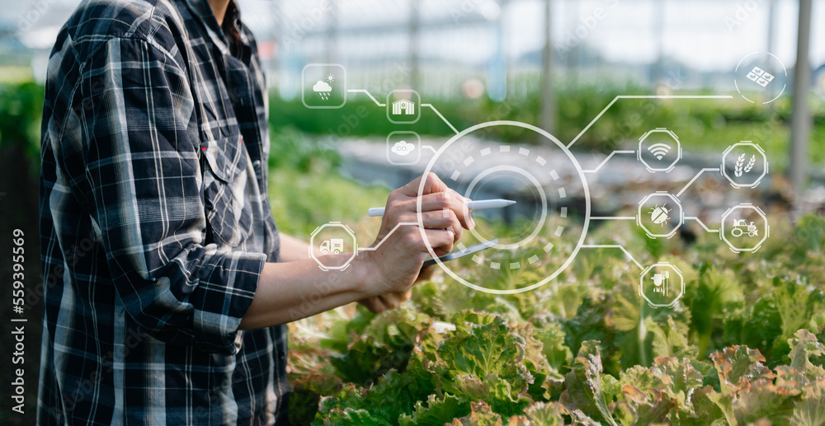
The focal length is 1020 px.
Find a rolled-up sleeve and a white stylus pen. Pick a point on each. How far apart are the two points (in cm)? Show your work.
Rolled-up sleeve: at (157, 198), depth: about 106.7 cm
White stylus pen: at (469, 205), depth: about 112.7 cm
Difference across the image: about 32.8 cm
Depth difference = 112.7 - 106.7 = 6.0 cm
Total distance = sqrt(difference across the image^2 + depth difference^2) = sqrt(32.8^2 + 6.0^2) = 33.3 cm
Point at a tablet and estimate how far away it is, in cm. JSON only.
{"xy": [462, 252], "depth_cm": 114.3}
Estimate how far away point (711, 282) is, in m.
1.436
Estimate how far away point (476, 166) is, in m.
1.157
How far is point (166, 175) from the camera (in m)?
1.075
